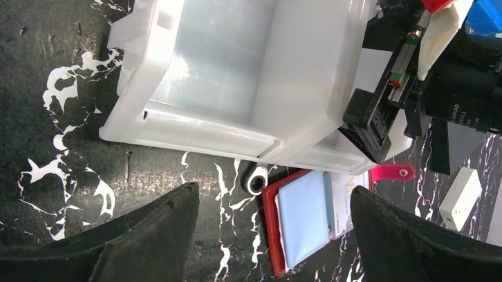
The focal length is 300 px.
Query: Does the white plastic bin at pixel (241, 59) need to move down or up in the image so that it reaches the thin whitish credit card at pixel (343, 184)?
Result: down
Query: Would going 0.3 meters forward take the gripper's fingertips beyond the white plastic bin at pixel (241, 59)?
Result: yep
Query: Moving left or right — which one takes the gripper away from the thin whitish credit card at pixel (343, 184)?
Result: left
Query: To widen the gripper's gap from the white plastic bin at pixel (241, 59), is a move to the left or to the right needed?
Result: right
